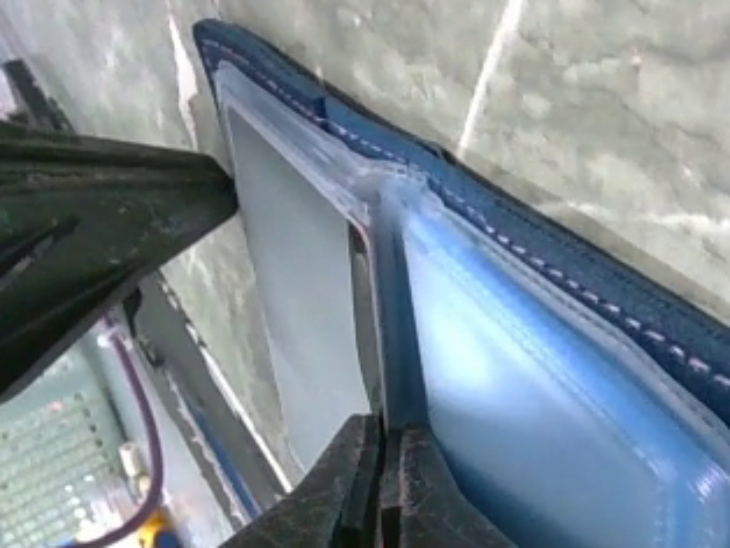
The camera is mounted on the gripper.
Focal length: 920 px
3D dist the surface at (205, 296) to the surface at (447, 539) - 227 millimeters
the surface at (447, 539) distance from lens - 90 millimeters
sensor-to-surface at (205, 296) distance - 308 millimeters
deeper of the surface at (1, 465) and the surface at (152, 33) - the surface at (1, 465)
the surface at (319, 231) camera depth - 152 millimeters
